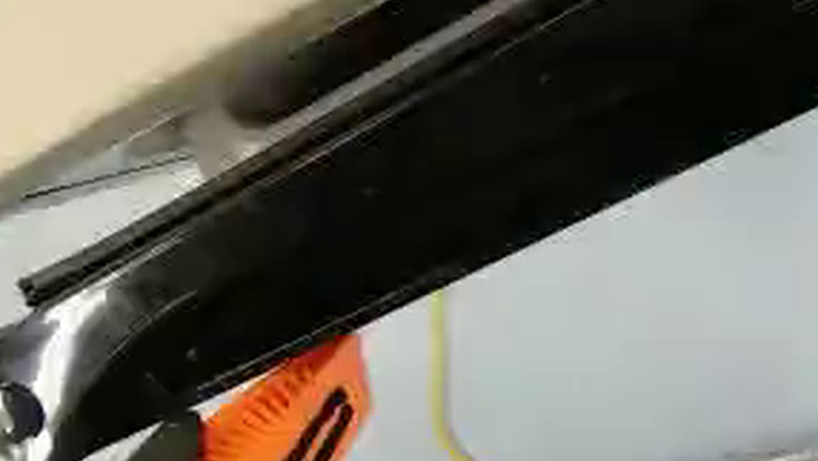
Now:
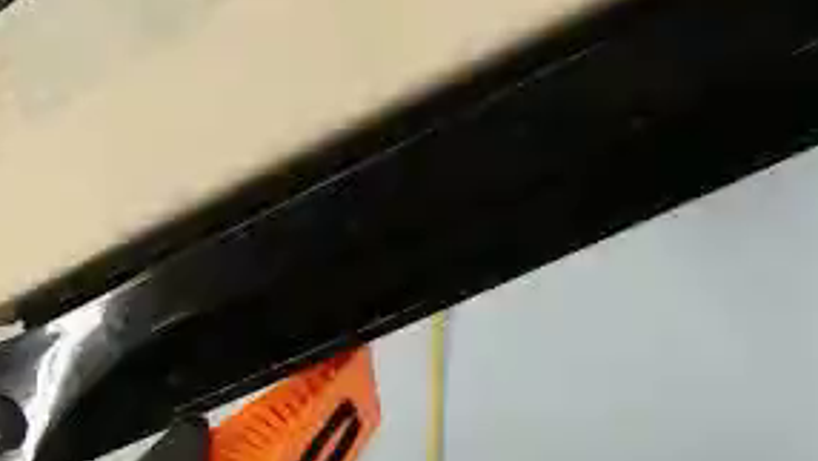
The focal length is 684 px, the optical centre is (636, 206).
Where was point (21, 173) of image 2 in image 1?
out of view
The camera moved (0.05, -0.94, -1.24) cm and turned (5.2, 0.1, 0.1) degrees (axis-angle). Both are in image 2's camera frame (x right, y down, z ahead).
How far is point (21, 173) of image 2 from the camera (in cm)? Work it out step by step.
In image 1: out of view, so can't triangulate
Estimated depth ≈ 13.9 cm
